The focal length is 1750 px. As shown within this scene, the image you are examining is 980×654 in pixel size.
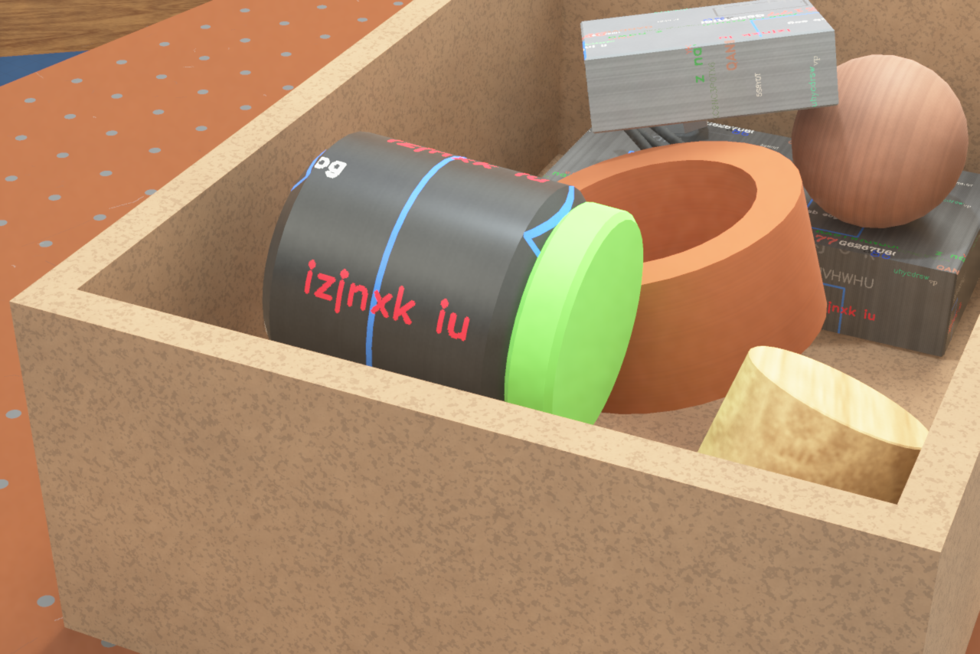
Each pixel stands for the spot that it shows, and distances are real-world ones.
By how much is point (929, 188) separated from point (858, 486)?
215 millimetres

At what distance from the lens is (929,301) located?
26.31 inches

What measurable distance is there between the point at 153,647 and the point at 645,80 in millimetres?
263

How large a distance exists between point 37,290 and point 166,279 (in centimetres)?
5.2

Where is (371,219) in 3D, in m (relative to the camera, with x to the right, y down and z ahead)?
(-0.034, -0.031, 0.506)

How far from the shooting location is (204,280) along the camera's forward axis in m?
0.557

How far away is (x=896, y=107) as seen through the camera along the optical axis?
0.647 m

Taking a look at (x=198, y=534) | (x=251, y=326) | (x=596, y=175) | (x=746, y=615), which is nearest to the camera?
(x=746, y=615)

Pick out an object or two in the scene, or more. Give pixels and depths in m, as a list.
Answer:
- box (708, 63): 0.630 m

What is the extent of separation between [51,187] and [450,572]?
1.347ft

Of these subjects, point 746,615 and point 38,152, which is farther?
point 38,152

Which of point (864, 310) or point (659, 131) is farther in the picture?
point (659, 131)

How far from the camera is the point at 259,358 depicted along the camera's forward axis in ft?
1.523

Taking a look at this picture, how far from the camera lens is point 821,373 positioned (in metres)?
0.509

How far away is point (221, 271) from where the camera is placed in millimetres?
566

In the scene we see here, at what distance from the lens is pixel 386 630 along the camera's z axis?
489 mm

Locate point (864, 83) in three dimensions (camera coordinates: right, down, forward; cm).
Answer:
(14.0, -9.1, 65.4)

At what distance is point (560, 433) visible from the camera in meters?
0.436
